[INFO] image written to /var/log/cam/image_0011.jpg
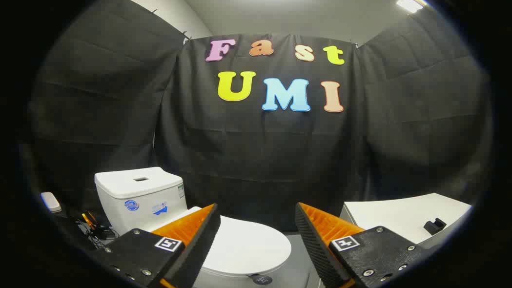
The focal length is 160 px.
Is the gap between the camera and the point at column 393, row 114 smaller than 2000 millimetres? yes
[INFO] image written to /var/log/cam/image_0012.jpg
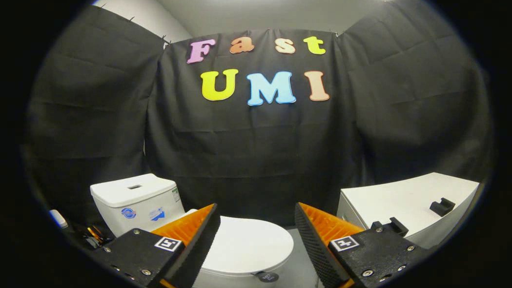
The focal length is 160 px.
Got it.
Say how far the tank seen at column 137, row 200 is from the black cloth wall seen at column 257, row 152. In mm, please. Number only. 850
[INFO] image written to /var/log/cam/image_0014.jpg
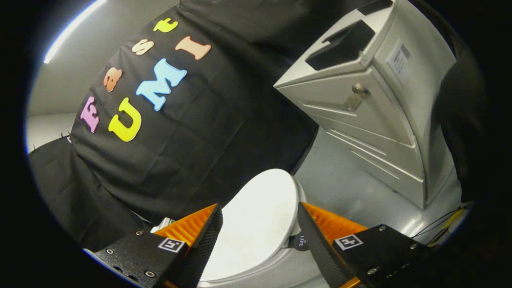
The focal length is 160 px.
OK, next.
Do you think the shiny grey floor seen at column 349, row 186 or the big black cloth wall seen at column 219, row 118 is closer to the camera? shiny grey floor
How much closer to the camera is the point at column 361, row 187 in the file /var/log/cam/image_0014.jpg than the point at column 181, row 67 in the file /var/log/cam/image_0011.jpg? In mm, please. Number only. 660
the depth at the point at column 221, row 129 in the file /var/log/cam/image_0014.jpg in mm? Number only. 1022
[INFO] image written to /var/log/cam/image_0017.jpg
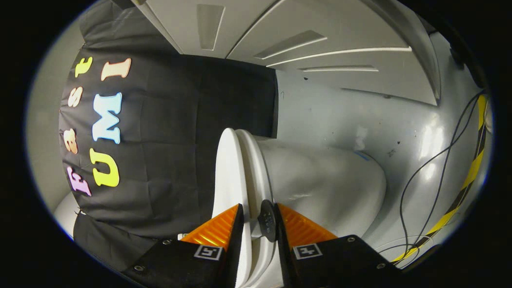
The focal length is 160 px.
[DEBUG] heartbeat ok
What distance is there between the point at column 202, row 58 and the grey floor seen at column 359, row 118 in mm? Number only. 1003
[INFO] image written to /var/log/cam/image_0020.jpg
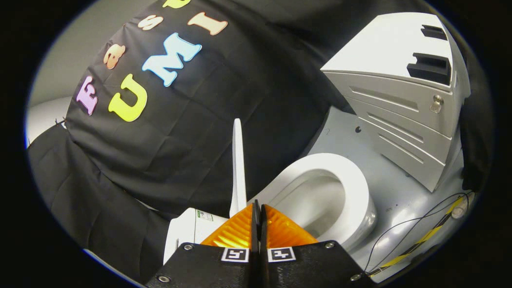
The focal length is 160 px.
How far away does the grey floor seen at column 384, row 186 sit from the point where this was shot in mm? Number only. 506
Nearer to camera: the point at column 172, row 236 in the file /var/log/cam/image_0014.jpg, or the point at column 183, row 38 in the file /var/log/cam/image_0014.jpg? point at column 172, row 236 in the file /var/log/cam/image_0014.jpg
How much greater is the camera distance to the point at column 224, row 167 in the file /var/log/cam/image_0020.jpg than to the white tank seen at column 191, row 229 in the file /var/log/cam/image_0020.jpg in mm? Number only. 635
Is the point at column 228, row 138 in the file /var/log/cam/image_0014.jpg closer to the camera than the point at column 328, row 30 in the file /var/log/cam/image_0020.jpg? no
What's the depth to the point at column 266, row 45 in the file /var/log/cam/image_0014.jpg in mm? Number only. 844
